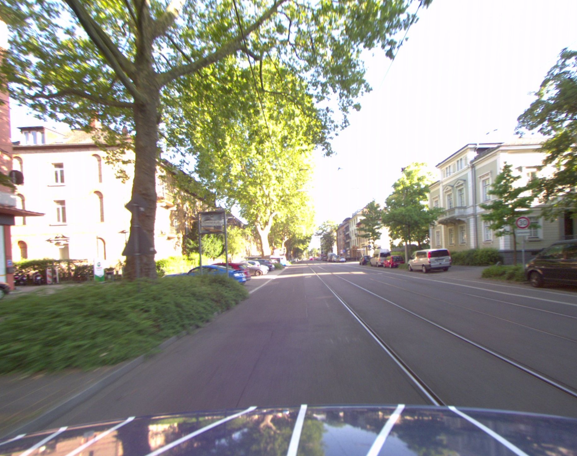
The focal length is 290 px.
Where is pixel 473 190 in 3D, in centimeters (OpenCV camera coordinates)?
(1781, -355, 2706)

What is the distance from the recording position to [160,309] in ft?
19.7

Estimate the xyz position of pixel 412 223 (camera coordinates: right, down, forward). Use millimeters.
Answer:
(12823, -404, 28847)

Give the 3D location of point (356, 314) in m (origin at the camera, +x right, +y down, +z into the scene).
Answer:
(1.92, 2.43, 7.73)

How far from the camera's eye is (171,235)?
3435cm

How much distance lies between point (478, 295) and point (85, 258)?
32.2 m

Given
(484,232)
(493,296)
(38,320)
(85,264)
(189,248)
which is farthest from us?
(189,248)

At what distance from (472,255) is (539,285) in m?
14.3

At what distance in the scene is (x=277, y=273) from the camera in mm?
32301

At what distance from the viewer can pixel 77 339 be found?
458cm

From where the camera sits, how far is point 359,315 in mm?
7738

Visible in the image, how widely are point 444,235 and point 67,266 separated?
37658 millimetres

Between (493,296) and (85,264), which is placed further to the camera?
(85,264)

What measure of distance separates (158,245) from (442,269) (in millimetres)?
29095

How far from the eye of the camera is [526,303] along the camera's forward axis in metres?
8.38

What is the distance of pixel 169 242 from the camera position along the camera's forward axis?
3610 cm

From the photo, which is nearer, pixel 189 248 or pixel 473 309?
pixel 473 309

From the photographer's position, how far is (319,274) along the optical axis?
84.7 ft

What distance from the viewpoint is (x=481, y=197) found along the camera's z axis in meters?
26.2

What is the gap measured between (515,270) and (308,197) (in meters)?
28.8

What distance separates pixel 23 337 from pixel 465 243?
32776 mm

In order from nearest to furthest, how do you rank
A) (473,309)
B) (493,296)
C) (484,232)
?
(473,309)
(493,296)
(484,232)

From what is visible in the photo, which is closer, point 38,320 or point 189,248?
point 38,320
